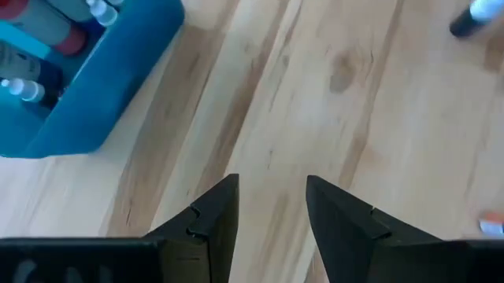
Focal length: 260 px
Input: If the right side of the image is trimmed away right up to the gripper, is the bottle at <30, 15> removed?
Output: no
Input: Cropping slivers off the image's lower edge, which object is lost sooner, the bottle at <30, 15> or the white cap at <25, 89>?
Output: the white cap
Input: Rejecting the object shown lower in the frame, which of the bottle at <30, 15> or the white cap at <25, 89> would be chosen?
Output: the bottle
